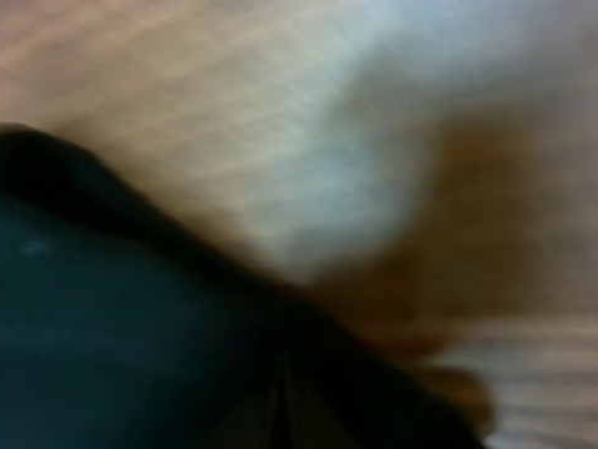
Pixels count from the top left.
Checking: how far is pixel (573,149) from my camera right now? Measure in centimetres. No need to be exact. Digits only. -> 8
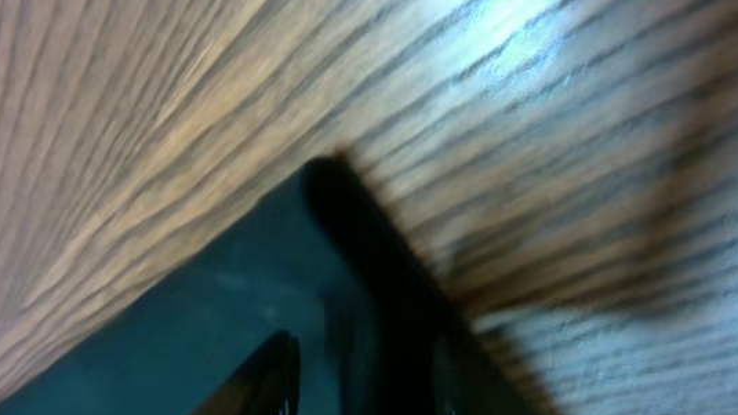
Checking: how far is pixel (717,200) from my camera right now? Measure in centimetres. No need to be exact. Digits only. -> 7
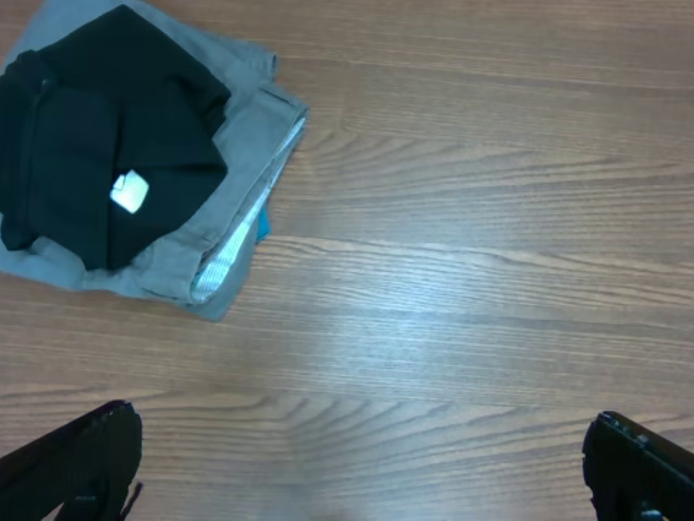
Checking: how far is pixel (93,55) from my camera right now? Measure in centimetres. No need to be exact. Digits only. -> 39
